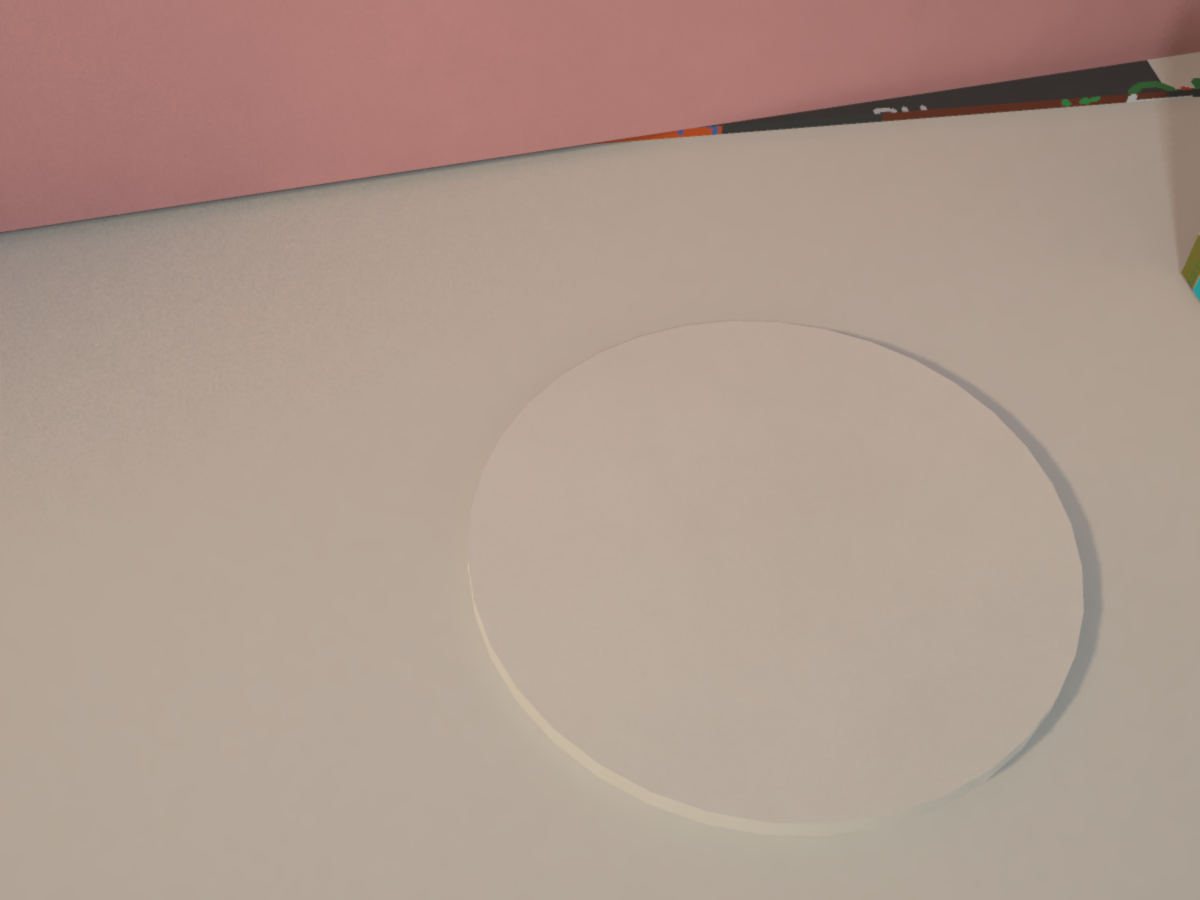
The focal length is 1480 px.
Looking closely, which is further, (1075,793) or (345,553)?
(345,553)

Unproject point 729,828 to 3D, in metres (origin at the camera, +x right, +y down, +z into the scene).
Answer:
(0.019, 0.055, 0.214)

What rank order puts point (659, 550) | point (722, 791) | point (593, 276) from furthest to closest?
point (593, 276) → point (659, 550) → point (722, 791)

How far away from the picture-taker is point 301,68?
0.277 meters

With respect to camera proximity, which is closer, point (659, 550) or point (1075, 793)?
point (1075, 793)

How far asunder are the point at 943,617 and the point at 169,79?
0.550 feet

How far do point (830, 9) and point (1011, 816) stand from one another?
166 mm

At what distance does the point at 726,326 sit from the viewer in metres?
0.274

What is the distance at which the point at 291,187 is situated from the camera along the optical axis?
0.975ft

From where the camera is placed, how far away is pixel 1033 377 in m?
0.274

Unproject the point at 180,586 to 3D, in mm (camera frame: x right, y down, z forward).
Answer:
(-68, 22, 238)

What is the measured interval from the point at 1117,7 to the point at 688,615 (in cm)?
17.9

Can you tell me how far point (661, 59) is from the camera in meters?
0.298

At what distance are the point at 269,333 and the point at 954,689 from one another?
0.138 meters

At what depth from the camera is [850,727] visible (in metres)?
0.221

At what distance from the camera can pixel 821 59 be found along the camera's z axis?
309 millimetres

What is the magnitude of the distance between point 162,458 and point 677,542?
90 millimetres

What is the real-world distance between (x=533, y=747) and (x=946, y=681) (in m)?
0.064

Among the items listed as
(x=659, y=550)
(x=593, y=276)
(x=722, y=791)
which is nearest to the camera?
(x=722, y=791)

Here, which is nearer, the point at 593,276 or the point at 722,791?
the point at 722,791

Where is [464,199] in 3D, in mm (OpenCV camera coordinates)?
(-28, -51, 300)

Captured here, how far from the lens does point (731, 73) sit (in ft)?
1.001

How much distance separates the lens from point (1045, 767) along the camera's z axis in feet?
0.730
